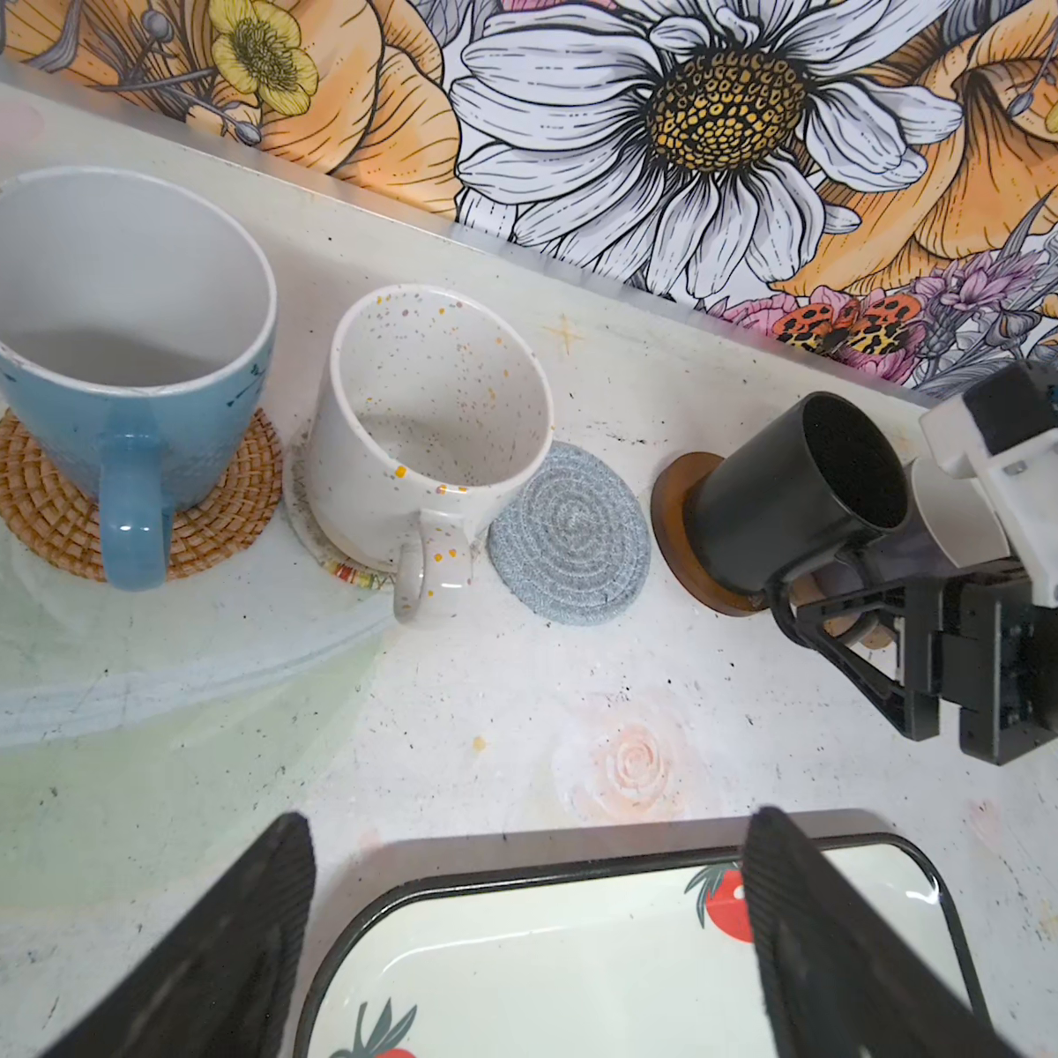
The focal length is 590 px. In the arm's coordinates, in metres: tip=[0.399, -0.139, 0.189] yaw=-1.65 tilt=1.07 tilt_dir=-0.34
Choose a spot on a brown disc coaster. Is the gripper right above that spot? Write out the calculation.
Brown disc coaster: pixel (679, 541)
Going straight down, the gripper lands at: (333, 880)
Offset right in the picture ≈ 0.183 m
Offset up in the picture ≈ 0.173 m
Picture right, in the arm's axes = (cos(yaw), sin(yaw)) = (cos(-1.65), sin(-1.65)) = (-0.079, -0.997)
Picture up, in the arm's axes = (-sin(yaw), cos(yaw)) = (0.997, -0.079)
Move = offset right × picture right + offset up × picture up = 0.183 × (-0.079, -0.997) + 0.173 × (0.997, -0.079) = (0.158, -0.196) m
Target = tip + move = (0.399, -0.139) + (0.158, -0.196) = (0.557, -0.335) m
Length of the move = √(0.158² + (-0.196)²) = 0.252 m
Lined up (within 0.02 m)? 0.252 ≥ 0.02, so no
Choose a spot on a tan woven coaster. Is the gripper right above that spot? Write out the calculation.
Tan woven coaster: pixel (221, 530)
Going straight down, the gripper lands at: (333, 880)
Offset right in the picture ≈ -0.069 m
Offset up in the picture ≈ 0.125 m
Picture right, in the arm's axes = (cos(yaw), sin(yaw)) = (cos(-1.65), sin(-1.65)) = (-0.079, -0.997)
Picture up, in the arm's axes = (-sin(yaw), cos(yaw)) = (0.997, -0.079)
Move = offset right × picture right + offset up × picture up = -0.069 × (-0.079, -0.997) + 0.125 × (0.997, -0.079) = (0.130, 0.059) m
Target = tip + move = (0.399, -0.139) + (0.130, 0.059) = (0.529, -0.080) m
Length of the move = √(0.130² + 0.059²) = 0.143 m
Lined up (within 0.02 m)? 0.143 ≥ 0.02, so no
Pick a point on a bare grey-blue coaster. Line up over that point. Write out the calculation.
Bare grey-blue coaster: pixel (569, 541)
Going straight down, the gripper lands at: (333, 880)
Offset right in the picture ≈ 0.104 m
Offset up in the picture ≈ 0.158 m
Picture right, in the arm's axes = (cos(yaw), sin(yaw)) = (cos(-1.65), sin(-1.65)) = (-0.079, -0.997)
Picture up, in the arm's axes = (-sin(yaw), cos(yaw)) = (0.997, -0.079)
Move = offset right × picture right + offset up × picture up = 0.104 × (-0.079, -0.997) + 0.158 × (0.997, -0.079) = (0.149, -0.116) m
Target = tip + move = (0.399, -0.139) + (0.149, -0.116) = (0.548, -0.255) m
Length of the move = √(0.149² + (-0.116)²) = 0.189 m
Lined up to begin with (within 0.02 m)? 0.189 ≥ 0.02, so no
